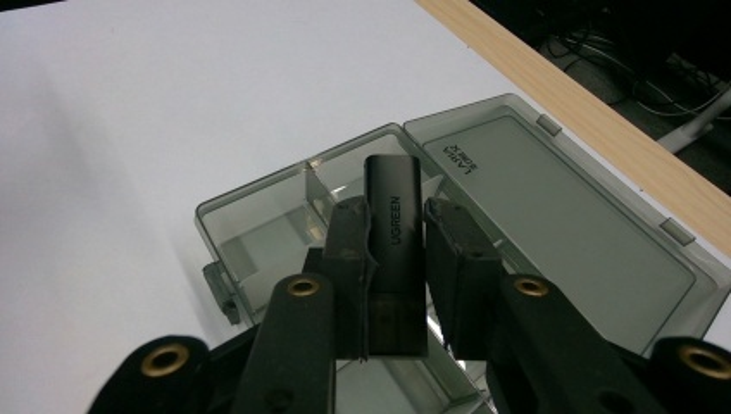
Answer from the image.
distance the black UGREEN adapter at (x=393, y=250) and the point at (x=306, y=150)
About 195 millimetres.

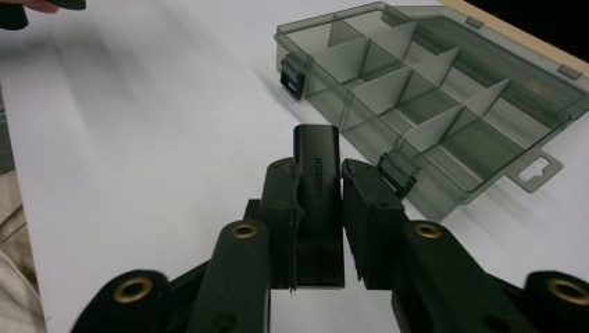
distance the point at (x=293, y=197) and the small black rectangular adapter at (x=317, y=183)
About 16 millimetres.

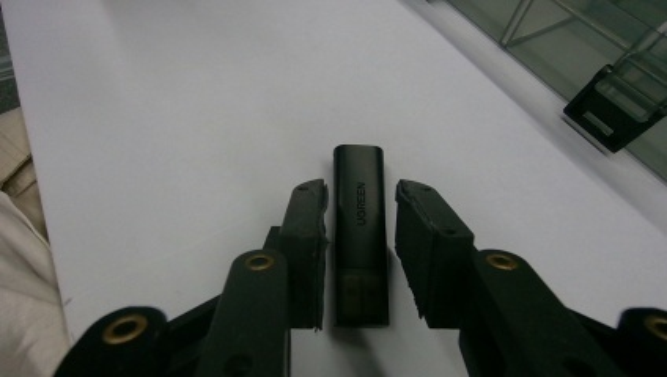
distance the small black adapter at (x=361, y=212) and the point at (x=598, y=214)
About 98 millimetres.

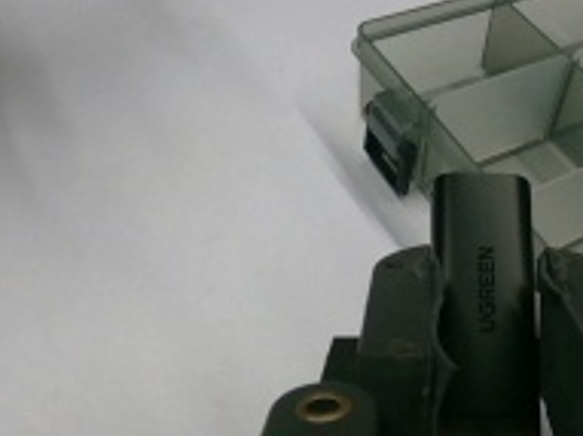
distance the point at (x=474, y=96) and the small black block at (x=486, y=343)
About 158 millimetres.

